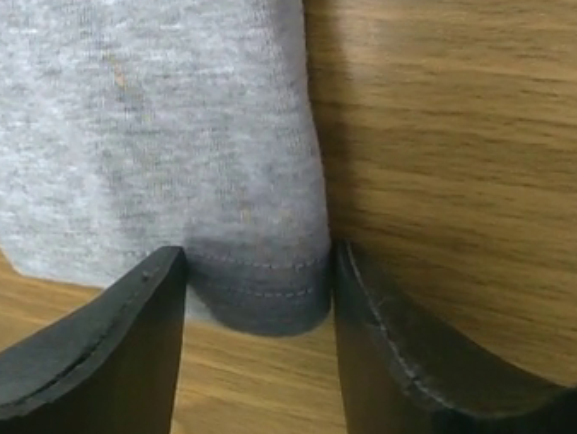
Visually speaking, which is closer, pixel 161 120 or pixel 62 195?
pixel 161 120

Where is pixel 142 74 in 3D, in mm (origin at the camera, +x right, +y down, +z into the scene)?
(-32, -31, 145)

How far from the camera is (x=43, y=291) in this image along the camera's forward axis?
0.676 feet

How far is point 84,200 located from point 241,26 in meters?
0.07

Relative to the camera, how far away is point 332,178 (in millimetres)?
145

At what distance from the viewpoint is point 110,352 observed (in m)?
0.09

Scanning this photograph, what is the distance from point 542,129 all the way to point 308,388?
0.09 meters

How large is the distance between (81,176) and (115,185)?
0.42 inches

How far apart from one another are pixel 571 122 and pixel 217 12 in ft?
0.23

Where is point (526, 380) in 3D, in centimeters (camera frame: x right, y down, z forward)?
(2.7, 1.8, 7.7)

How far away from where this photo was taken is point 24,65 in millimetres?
160

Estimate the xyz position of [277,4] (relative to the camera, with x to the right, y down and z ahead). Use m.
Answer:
(-0.002, -0.040, 0.124)

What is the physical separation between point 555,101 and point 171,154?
0.08 m

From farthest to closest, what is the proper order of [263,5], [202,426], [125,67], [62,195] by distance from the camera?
[202,426] > [62,195] > [125,67] > [263,5]

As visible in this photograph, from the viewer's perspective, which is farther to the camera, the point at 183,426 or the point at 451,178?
the point at 183,426

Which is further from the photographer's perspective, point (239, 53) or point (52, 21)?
point (52, 21)

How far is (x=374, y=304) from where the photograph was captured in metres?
0.11

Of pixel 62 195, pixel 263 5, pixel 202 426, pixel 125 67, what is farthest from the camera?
pixel 202 426

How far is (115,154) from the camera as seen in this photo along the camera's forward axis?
159 mm

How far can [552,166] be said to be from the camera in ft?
0.41

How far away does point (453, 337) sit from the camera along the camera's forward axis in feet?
0.31

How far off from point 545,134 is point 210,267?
8.0cm

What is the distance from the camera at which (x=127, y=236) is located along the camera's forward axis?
169 millimetres
